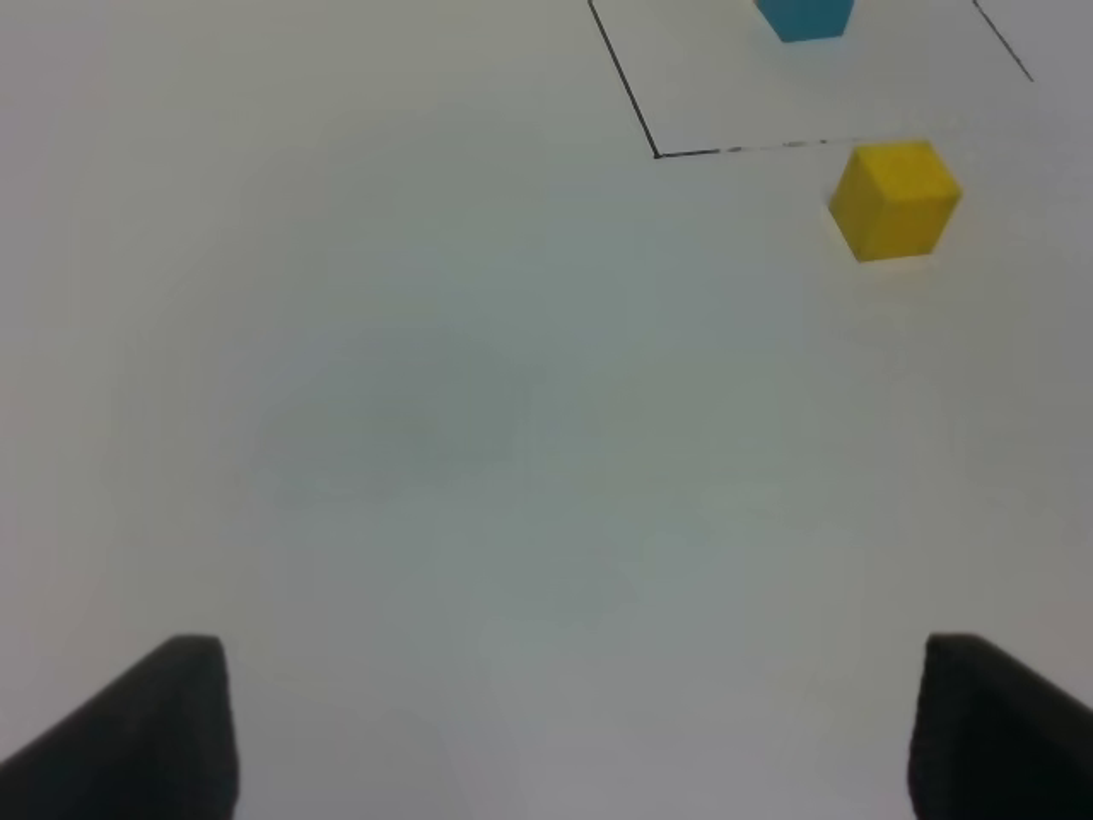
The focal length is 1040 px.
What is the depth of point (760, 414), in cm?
44.2
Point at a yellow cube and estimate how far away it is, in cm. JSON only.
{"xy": [897, 195], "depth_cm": 48.0}
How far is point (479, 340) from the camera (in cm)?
45.5
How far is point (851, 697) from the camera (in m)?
0.37
